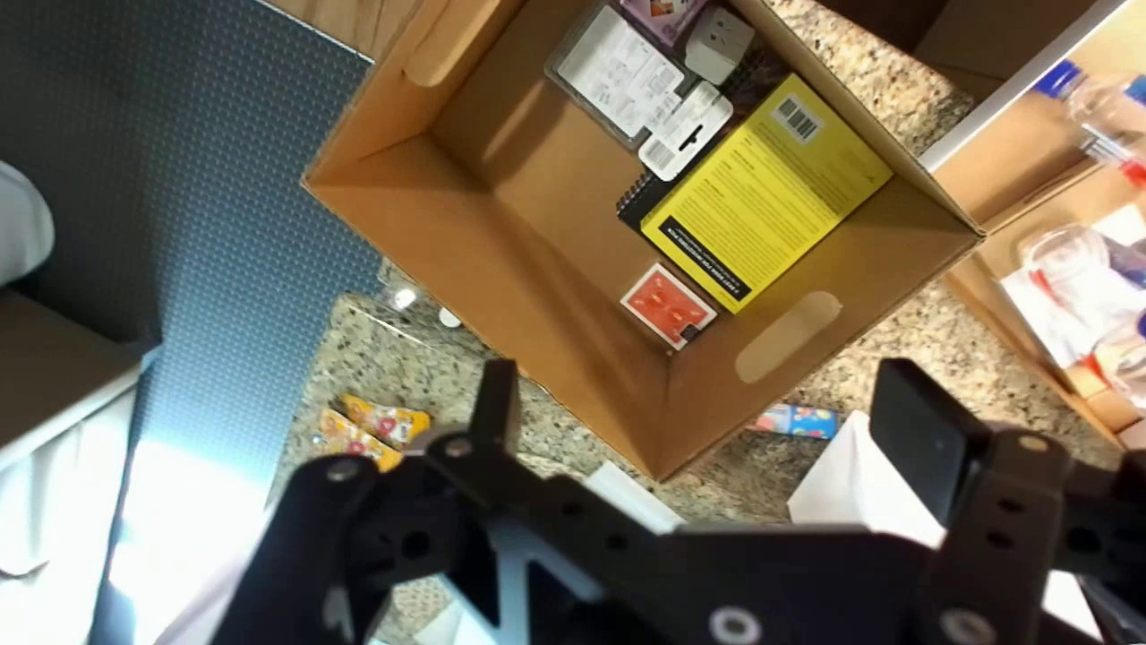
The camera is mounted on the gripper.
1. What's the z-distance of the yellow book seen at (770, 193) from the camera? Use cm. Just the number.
65.3
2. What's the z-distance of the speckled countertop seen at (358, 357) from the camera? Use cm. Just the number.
74.2
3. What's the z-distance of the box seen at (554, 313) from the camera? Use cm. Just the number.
65.2
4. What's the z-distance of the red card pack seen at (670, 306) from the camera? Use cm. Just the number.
74.7
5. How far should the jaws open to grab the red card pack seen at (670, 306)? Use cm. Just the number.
6.5
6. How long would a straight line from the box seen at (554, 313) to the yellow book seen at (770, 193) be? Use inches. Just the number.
9.7
